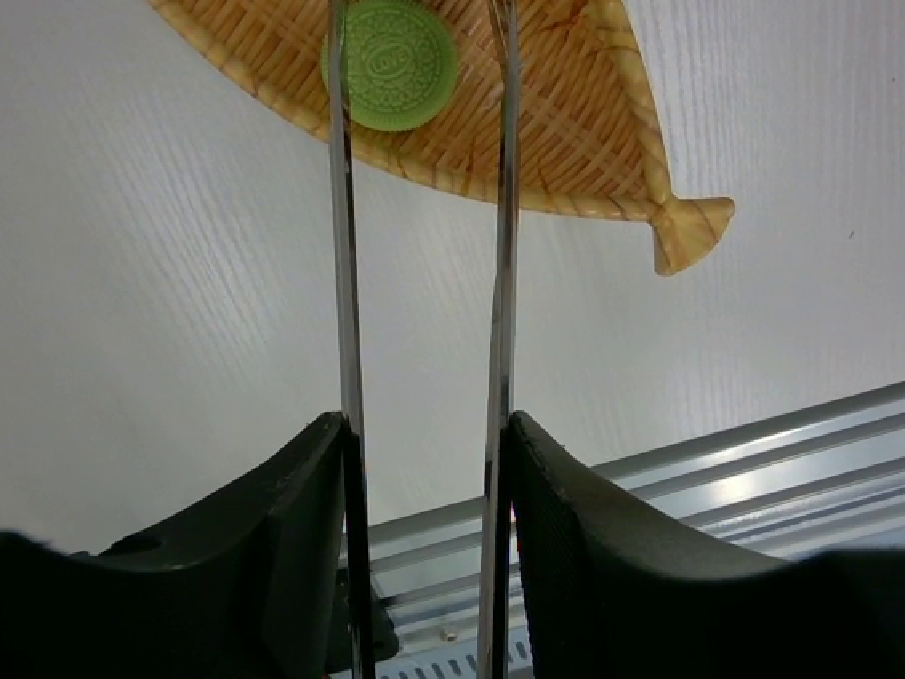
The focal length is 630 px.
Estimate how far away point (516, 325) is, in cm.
27.8
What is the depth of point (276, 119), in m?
0.23
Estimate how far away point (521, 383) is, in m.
0.29
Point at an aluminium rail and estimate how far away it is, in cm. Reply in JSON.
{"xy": [796, 457], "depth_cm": 32.2}
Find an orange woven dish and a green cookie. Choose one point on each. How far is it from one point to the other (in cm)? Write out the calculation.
Orange woven dish: pixel (540, 104), depth ≈ 21.7 cm
Green cookie: pixel (390, 63), depth ≈ 20.1 cm
Offset in the image plane ≈ 5.2 cm
Depth offset = 21.7 - 20.1 = 1.6 cm
Total distance = sqrt(offset in the image plane^2 + depth offset^2) = sqrt(5.2^2 + 1.6^2) = 5.4 cm
